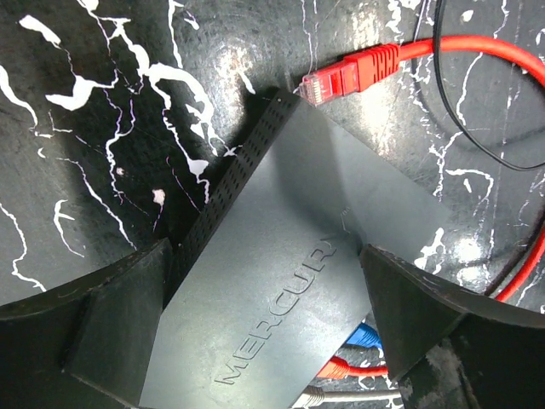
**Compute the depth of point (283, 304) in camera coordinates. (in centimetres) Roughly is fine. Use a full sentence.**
The distance from the camera to point (283, 304) is 15 centimetres.

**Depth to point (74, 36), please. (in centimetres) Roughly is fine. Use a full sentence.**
Measured from the camera, point (74, 36) is 11 centimetres away.

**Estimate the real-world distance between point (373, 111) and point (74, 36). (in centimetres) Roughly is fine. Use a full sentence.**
The real-world distance between point (373, 111) and point (74, 36) is approximately 12 centimetres.

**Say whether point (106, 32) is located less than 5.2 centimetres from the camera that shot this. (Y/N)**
N

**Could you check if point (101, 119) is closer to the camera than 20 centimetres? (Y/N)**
Y

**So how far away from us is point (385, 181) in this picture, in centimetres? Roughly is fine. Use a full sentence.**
Point (385, 181) lies at roughly 14 centimetres from the camera.

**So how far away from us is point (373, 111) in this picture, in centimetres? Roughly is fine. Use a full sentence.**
The picture puts point (373, 111) at a depth of 15 centimetres.

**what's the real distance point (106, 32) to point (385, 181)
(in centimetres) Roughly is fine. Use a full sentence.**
From point (106, 32) to point (385, 181) it is 12 centimetres.

